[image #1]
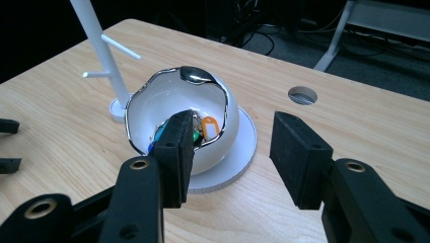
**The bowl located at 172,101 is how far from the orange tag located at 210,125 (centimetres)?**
6.5 cm

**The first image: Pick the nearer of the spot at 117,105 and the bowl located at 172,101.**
The bowl located at 172,101

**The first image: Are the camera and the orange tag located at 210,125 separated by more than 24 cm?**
Yes

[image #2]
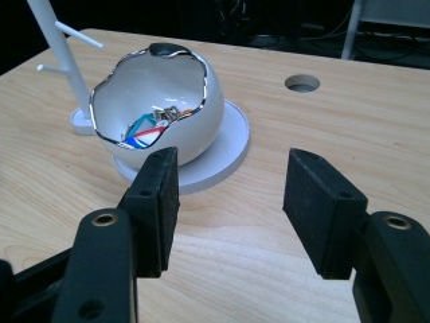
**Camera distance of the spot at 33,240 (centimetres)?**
28.7 cm

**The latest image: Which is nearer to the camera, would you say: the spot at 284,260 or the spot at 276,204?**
The spot at 284,260

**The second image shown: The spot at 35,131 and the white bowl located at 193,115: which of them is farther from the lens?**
The spot at 35,131

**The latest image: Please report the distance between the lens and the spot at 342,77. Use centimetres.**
42.9 cm

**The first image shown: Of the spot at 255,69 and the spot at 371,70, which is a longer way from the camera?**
The spot at 371,70

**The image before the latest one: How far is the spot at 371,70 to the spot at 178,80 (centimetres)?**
167.4 cm

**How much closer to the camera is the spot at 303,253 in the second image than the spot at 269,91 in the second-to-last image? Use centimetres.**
15.0 cm

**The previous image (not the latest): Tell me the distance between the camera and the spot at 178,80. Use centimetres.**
29.4 cm

